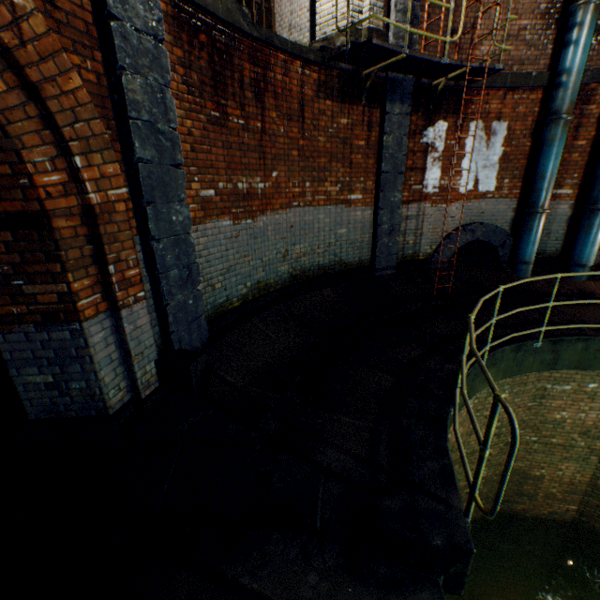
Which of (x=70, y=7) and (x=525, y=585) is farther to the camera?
(x=525, y=585)

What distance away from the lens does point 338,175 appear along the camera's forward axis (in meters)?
6.43

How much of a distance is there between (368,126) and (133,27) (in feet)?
16.1

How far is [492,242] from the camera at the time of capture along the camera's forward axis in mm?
8047

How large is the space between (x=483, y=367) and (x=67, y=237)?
369cm

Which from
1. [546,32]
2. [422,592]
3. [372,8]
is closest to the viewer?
[422,592]

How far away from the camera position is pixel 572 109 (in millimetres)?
6586

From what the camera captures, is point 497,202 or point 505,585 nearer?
point 497,202

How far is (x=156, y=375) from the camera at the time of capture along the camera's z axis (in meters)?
3.61

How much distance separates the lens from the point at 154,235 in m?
3.29

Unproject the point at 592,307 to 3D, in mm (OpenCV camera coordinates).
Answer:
(6504, 156, 6660)

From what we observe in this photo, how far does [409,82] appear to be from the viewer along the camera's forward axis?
20.8ft

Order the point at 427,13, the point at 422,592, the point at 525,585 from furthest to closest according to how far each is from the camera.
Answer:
the point at 525,585, the point at 427,13, the point at 422,592

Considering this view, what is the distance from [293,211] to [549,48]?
694cm

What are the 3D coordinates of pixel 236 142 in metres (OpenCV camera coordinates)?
(-0.96, -2.38, 4.55)

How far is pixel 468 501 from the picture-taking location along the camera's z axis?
251cm

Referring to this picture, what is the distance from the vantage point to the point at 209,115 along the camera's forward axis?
406 cm

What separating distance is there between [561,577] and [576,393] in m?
5.72

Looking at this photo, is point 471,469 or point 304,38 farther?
point 304,38

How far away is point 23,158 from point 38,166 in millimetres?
95

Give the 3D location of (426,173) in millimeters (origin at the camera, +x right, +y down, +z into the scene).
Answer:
(3113, -3113, 7406)

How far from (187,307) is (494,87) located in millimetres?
8311

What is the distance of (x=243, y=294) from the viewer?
529cm
